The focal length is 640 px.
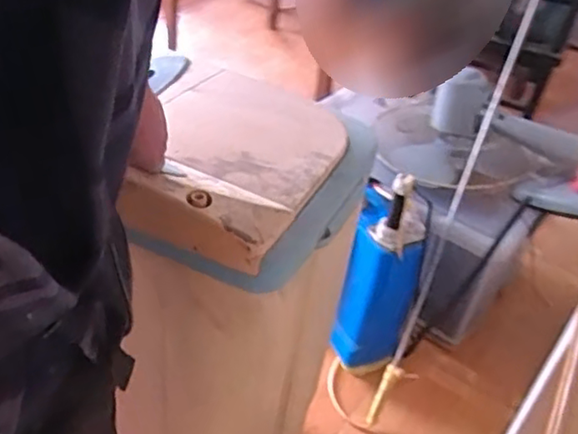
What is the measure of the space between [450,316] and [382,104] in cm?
64.0

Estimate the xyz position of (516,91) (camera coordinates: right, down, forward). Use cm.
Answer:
(77.3, -42.7, 218.6)

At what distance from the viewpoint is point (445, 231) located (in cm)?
147.2

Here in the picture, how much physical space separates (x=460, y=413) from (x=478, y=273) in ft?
1.129

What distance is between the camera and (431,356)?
161.8cm

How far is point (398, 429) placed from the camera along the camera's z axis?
143.5 centimetres

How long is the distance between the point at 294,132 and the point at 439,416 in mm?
883

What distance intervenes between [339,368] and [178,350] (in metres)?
0.778

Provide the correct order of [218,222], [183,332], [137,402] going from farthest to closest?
[137,402] > [183,332] > [218,222]

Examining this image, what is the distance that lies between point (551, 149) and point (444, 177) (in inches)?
10.14

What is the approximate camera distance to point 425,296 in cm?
148.9

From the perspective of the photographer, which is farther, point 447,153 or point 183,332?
point 447,153

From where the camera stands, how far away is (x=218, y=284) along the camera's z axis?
0.738 m

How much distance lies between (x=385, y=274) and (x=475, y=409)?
455 millimetres

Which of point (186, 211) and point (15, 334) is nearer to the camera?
point (15, 334)

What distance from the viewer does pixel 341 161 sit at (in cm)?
85.9

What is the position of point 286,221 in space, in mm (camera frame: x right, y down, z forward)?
(-3, 5, 734)

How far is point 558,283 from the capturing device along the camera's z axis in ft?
6.097

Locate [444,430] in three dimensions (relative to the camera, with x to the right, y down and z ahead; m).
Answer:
(0.352, 0.484, 1.456)

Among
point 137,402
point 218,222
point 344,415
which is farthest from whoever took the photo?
point 344,415

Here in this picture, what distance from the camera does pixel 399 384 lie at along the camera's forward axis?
1.531 m

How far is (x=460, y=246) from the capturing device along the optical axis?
1460 millimetres

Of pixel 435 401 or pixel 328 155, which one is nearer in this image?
pixel 328 155
